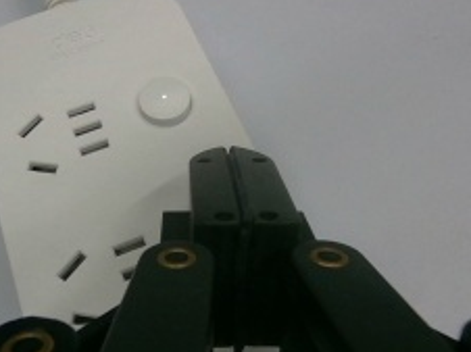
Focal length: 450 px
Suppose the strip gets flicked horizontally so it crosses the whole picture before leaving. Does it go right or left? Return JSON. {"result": "right"}
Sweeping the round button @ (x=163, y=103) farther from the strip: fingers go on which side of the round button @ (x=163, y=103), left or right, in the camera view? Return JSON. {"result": "left"}
